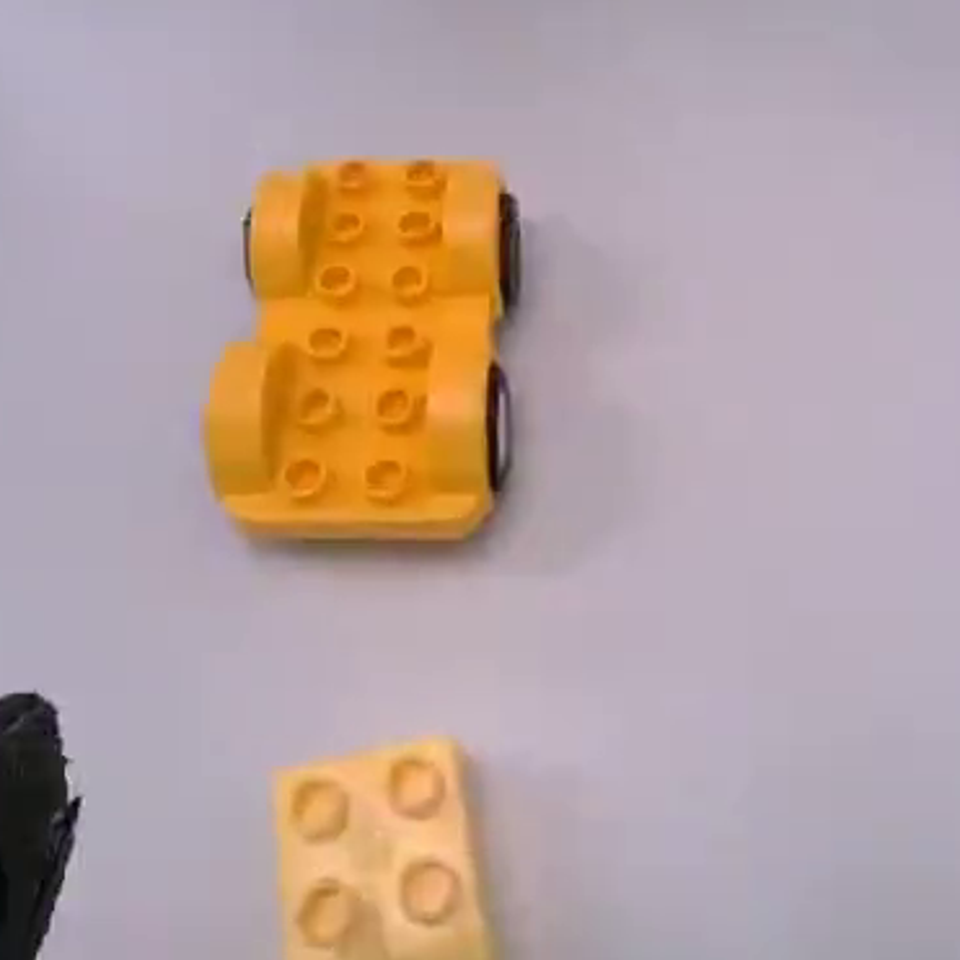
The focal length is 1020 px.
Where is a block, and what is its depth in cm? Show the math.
Location: (381, 894)
Edges: (281, 872), (474, 860)
Size in the image = √((474 − 281)² + (872 − 860)²) = 193 px
Real size ≈ 3.2 cm
Distance from the camera = focal length × real size ÷ size in the image = 1020 × 3.2 ÷ 193 = 16.9 cm
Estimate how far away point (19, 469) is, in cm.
22.8
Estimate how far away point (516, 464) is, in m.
0.22
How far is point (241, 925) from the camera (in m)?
0.18
